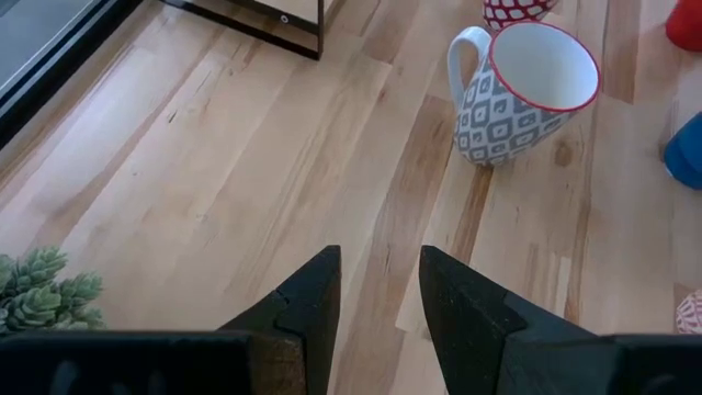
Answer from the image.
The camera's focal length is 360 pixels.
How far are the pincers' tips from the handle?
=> 0.240 metres
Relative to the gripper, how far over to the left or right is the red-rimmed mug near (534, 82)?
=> Right: 0.142 metres
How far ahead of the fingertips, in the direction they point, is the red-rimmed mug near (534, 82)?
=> 0.217 metres
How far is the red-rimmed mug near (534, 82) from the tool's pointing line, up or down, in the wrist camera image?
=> Up: 0.047 metres
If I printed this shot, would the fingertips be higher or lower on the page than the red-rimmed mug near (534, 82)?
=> Lower
